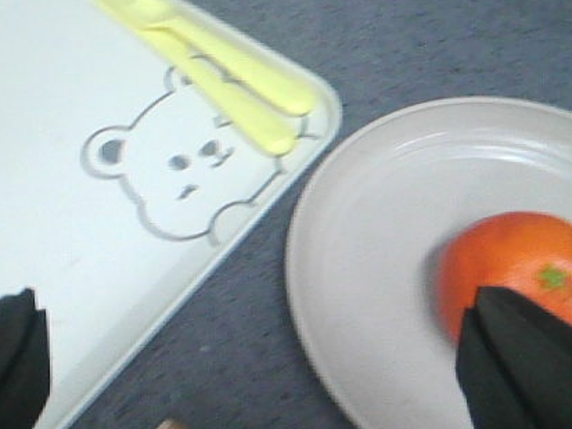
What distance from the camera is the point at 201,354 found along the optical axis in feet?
1.021

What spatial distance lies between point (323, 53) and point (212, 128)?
8.3cm

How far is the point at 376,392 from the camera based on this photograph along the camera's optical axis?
298 mm

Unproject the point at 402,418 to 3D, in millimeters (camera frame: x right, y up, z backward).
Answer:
(48, -84, -293)

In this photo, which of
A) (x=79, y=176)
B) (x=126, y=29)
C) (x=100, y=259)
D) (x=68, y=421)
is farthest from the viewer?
(x=126, y=29)

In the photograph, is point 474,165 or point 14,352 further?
point 474,165

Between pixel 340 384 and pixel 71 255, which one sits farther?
pixel 71 255

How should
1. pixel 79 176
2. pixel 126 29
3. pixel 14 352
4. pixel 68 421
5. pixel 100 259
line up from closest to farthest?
pixel 14 352 → pixel 68 421 → pixel 100 259 → pixel 79 176 → pixel 126 29

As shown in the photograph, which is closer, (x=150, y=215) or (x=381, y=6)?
(x=150, y=215)

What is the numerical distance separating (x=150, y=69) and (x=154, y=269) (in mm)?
127

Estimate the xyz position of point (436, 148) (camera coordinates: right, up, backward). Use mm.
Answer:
(76, 33, -349)

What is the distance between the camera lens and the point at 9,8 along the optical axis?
0.411m

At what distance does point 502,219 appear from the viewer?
0.303m

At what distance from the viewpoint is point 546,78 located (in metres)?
0.392

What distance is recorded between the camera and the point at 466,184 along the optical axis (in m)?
0.350

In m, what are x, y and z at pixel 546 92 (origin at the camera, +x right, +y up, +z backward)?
(0.144, 0.068, -0.387)

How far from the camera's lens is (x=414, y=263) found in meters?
0.332

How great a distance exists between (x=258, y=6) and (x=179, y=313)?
20.3 cm

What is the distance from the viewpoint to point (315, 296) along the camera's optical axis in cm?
31.1

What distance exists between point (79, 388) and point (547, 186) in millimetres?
243

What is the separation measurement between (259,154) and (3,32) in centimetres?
17.9

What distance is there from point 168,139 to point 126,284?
86 mm

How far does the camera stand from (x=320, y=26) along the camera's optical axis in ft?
1.343
